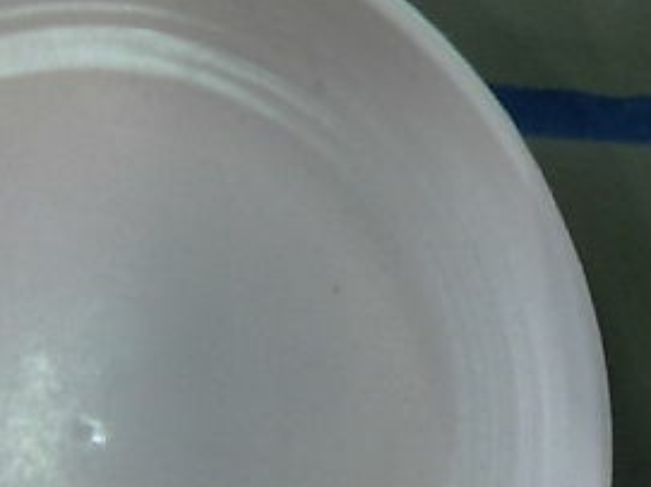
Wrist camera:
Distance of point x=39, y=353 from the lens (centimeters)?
23.5 cm

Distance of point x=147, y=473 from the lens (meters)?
0.235 m

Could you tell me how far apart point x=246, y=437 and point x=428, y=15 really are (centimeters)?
9.2 cm

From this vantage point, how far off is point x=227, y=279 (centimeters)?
22.6 cm

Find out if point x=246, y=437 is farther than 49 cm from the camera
nope

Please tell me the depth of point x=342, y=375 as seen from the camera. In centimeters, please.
22.5 cm

